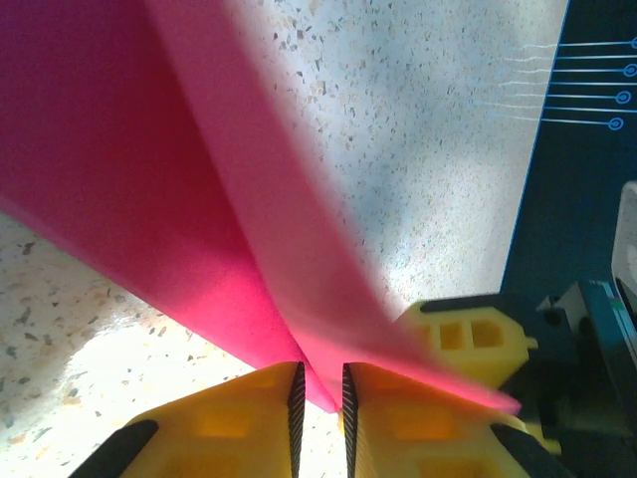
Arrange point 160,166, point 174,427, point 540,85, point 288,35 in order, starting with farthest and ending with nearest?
point 540,85, point 288,35, point 160,166, point 174,427

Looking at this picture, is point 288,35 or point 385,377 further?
point 288,35

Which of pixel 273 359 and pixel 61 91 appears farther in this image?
pixel 273 359

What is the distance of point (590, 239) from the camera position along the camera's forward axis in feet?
1.901

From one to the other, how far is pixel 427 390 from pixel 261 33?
0.102 metres

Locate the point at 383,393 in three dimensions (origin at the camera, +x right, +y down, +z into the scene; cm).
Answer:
(1.2, 2.9, 7.3)

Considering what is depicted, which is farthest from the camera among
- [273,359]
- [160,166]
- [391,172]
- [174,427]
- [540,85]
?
[540,85]

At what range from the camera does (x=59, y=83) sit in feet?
0.223

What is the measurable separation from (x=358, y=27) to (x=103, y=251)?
0.401 ft

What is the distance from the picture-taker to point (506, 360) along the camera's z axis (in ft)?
0.414

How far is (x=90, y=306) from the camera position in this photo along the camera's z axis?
0.088 m

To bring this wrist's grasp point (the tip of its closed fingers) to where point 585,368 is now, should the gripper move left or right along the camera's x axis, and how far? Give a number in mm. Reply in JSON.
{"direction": "right", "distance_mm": 86}

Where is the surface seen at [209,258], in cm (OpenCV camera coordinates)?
(-3.0, 0.5, 10.6)

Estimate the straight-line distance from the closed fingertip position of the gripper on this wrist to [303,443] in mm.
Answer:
116

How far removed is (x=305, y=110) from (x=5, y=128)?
0.289ft

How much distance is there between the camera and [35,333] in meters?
0.080

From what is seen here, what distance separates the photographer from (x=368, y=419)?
65 millimetres

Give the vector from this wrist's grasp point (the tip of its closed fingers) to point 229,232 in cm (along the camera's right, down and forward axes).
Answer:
(-2.6, -3.6, 1.5)

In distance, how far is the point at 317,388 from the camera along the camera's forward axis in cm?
16.8

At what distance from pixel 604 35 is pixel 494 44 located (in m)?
0.396

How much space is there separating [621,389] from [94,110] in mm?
152

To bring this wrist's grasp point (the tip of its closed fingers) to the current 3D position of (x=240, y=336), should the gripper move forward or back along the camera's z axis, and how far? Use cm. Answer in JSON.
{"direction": "forward", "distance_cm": 3.4}

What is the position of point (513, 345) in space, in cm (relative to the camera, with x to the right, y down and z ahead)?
(6.5, 3.5, 12.8)

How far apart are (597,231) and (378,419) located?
2.147 ft

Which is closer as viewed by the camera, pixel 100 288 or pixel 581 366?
pixel 100 288

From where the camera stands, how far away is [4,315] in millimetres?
75

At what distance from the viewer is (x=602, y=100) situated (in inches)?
21.85
